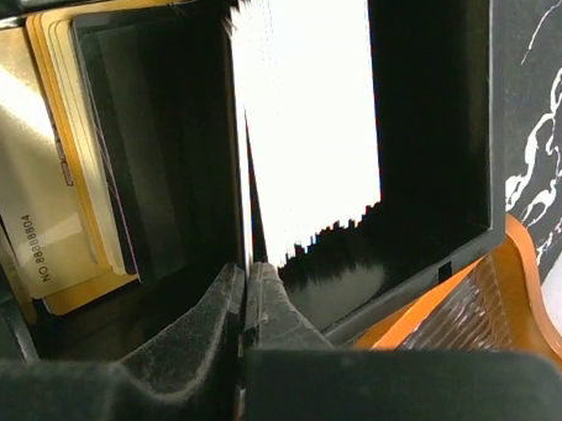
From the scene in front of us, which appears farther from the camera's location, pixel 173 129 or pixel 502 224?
pixel 502 224

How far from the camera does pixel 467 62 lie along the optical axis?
0.189 m

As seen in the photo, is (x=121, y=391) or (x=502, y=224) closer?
(x=121, y=391)

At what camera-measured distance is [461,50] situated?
189 mm

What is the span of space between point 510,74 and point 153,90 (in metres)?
0.223

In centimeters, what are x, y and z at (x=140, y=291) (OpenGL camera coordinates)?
(-5.0, -2.9, -18.8)

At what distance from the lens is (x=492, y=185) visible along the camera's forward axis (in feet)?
0.660

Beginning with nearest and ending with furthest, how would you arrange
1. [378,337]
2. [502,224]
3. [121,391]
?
[121,391], [502,224], [378,337]

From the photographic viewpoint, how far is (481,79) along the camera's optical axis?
0.617 feet

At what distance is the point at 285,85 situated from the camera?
0.158 m

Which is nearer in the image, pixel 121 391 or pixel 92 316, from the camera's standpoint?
pixel 121 391

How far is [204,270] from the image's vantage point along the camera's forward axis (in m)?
0.194

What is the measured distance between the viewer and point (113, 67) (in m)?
0.160

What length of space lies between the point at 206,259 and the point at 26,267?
0.199ft

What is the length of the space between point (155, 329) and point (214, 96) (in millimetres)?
79

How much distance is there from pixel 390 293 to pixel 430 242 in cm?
3.3

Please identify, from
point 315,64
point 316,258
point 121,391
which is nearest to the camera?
point 121,391

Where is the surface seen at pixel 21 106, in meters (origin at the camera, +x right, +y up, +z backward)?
(-0.075, 0.030, -0.154)

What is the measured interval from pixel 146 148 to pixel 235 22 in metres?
0.054

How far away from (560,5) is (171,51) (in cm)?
25.8

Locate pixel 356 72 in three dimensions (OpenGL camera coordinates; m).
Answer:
(0.024, 0.045, -0.174)

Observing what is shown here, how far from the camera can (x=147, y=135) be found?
0.567 ft

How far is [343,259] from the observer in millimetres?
188
